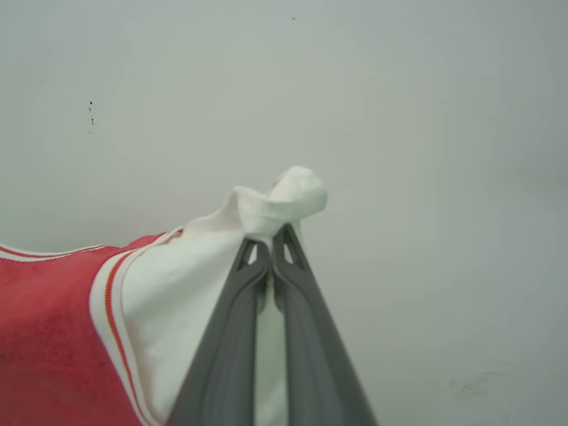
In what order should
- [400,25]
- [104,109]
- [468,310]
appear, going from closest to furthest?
[400,25], [104,109], [468,310]

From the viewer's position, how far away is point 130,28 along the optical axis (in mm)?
389

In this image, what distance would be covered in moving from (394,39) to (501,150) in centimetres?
21.2

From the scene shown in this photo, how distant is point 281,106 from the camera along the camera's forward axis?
1.334ft

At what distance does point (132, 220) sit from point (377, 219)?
38.5 cm

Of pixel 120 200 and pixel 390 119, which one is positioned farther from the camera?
pixel 120 200

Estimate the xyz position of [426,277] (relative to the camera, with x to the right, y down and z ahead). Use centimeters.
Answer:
(21.8, 9.8, 45.5)

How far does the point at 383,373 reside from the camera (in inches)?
19.63

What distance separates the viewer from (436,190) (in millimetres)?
424

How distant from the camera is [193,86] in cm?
40.5

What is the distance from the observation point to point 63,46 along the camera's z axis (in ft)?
1.300

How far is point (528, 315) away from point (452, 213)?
0.706ft

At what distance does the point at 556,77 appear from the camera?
382 millimetres

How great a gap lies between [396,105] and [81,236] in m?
0.533

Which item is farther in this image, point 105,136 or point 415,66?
point 105,136

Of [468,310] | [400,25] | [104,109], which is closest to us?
[400,25]

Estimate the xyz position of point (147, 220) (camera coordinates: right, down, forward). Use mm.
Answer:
(-220, 11, 452)

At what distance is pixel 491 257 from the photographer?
17.47 inches

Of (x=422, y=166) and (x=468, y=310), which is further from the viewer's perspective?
(x=468, y=310)

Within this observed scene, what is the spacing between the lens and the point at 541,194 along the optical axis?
16.50 inches

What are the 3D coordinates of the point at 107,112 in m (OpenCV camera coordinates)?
(-0.267, -0.152, 0.417)

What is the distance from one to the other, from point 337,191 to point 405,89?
164 millimetres

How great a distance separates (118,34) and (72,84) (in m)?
0.105
